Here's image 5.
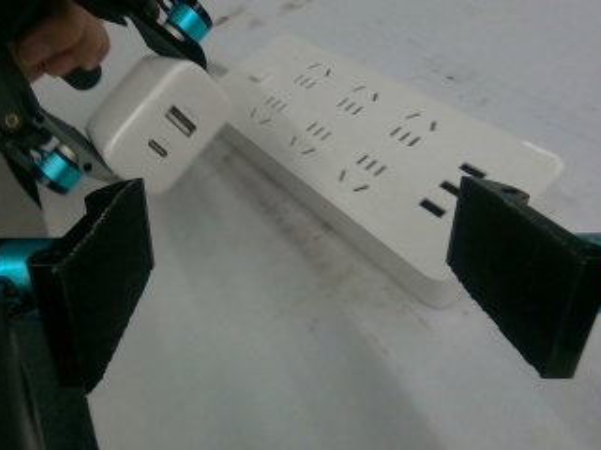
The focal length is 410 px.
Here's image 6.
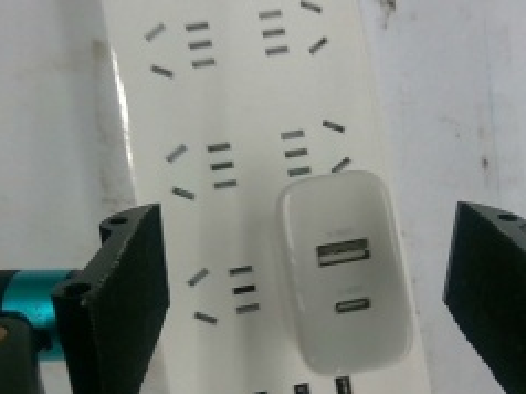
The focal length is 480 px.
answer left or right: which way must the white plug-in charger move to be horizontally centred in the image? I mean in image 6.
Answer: Left.
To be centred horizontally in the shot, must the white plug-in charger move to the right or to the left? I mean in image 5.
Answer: Right.
